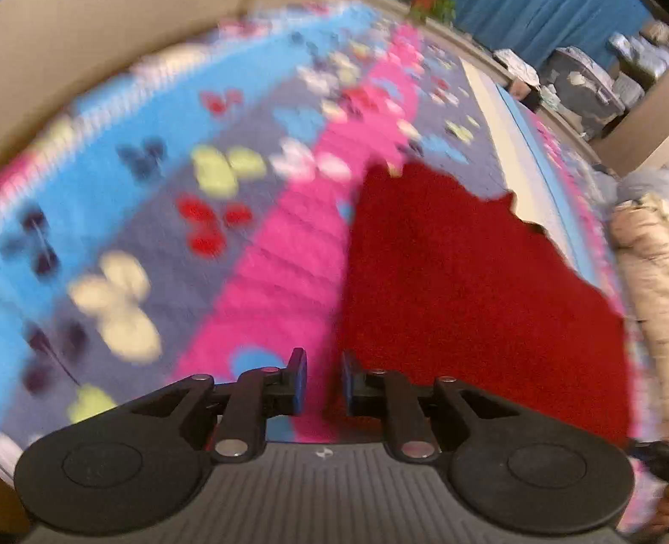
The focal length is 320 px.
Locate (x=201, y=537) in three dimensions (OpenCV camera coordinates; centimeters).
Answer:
(-2.0, 4.1, 3.3)

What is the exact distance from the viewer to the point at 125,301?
0.576ft

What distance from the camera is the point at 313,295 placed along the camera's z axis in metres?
0.238

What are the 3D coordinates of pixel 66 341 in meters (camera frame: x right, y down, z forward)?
(-0.172, 0.043, 0.145)

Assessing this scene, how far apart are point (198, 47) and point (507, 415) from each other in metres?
0.560

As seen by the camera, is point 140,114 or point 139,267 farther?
point 140,114

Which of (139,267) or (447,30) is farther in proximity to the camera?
(447,30)

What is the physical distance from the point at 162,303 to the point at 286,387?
13.3 cm

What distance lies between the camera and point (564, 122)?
1579mm

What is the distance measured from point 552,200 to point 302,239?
689 mm

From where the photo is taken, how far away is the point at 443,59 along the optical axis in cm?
96.4

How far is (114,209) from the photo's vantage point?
7.94 inches

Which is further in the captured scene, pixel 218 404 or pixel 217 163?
pixel 217 163

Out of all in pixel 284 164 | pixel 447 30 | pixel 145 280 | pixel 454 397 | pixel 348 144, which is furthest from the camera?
pixel 447 30

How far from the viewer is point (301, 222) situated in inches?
10.62

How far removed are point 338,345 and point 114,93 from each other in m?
0.377

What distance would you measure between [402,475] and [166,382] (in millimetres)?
164

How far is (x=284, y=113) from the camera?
0.350 meters

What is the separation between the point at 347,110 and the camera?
0.416 metres

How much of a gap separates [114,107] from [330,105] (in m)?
0.287

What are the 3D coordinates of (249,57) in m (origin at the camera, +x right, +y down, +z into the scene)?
(-0.131, -0.338, 0.402)

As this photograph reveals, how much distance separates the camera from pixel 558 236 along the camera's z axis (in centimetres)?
53.3

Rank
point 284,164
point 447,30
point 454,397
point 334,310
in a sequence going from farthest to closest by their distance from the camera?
point 447,30
point 284,164
point 334,310
point 454,397
